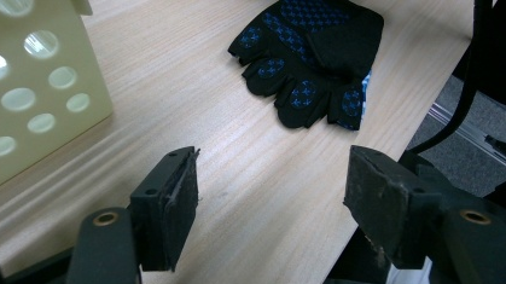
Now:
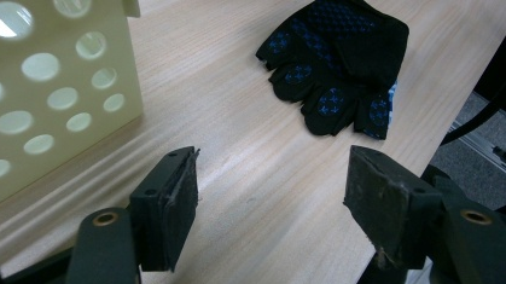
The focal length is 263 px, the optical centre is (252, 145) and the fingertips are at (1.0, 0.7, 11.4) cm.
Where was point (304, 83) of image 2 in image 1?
[277, 77]
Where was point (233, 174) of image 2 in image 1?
[206, 170]
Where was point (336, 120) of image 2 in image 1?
[309, 113]
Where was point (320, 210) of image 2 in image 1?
[293, 203]
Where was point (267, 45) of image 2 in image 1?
[239, 40]
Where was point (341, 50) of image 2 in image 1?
[312, 42]
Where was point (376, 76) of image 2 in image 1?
[349, 67]
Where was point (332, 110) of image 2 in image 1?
[305, 103]
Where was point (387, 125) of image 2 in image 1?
[360, 115]
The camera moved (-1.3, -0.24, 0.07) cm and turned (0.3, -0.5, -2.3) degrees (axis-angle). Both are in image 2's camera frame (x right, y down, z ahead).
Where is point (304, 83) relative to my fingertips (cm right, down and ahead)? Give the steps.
Same point in image 1: (277, 77)
Lens distortion: small
Corrected for the turn = (277, 77) rotated by (-0.3, 0.5, 2.3) degrees = (282, 80)
Shift in x = 282 - 304 = -22 px
Pixels from centre = 282 - 252 = 30 px
Depth = (focal length * move right - pixels from centre * move ahead) / shift = (263 * (-1.3) - 30 * 0.07) / (-22) = (-341.9 - 2.1) / (-22) = -344 / (-22) = 15.6 cm
Right of the camera = (x - centre x) * depth / focal length = (304 - 252) * 15.6 / 263 = 3.1 cm
Down from the camera = (y - centre y) * depth / focal length = (83 - 145) * 15.6 / 263 = -3.7 cm
From the fingertips = (right, down, depth) - fingertips = (3.1, -3.7, 15.6) - (1.0, 0.7, 11.4) = (2.1, -4.4, 4.2) cm
Between the fingers? no
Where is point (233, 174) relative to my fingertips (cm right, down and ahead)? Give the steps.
Same point in image 1: (206, 170)
Lens distortion: small
Corrected for the turn = (206, 170) rotated by (-0.3, 0.5, 2.3) degrees = (207, 170)
Shift in x = 207 - 233 = -26 px
Pixels from centre = 207 - 252 = -45 px
Depth = (focal length * move right - pixels from centre * move ahead) / shift = (263 * (-1.3) - (-45) * 0.07) / (-26) = (-341.9 - (-3.15)) / (-26) = -338.75 / (-26) = 13.0 cm
Right of the camera = (x - centre x) * depth / focal length = (233 - 252) * 13.0 / 263 = -0.9 cm
Down from the camera = (y - centre y) * depth / focal length = (174 - 145) * 13.0 / 263 = 1.4 cm
From the fingertips = (right, down, depth) - fingertips = (-0.9, 1.4, 13.0) - (1.0, 0.7, 11.4) = (-1.9, 0.7, 1.6) cm
Between the fingers? maybe
